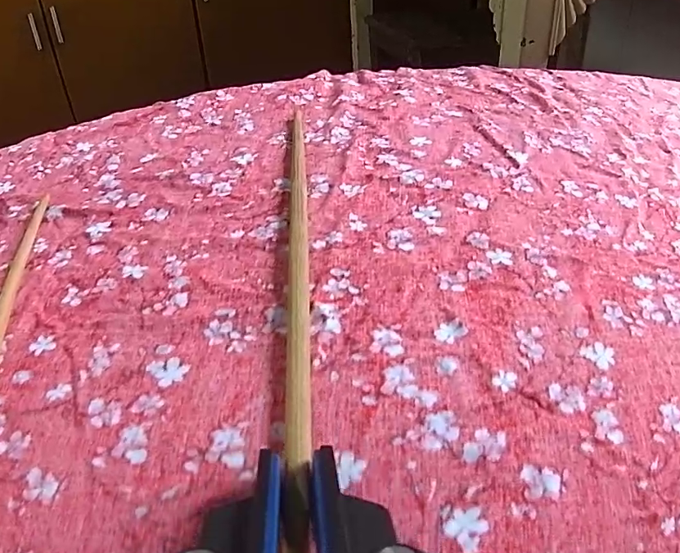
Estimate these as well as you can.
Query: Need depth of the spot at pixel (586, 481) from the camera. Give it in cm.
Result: 11.8 cm.
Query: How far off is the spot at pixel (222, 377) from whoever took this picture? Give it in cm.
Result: 14.3 cm.
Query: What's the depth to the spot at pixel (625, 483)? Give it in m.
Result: 0.116 m.
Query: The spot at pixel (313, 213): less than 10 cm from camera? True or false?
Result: False.
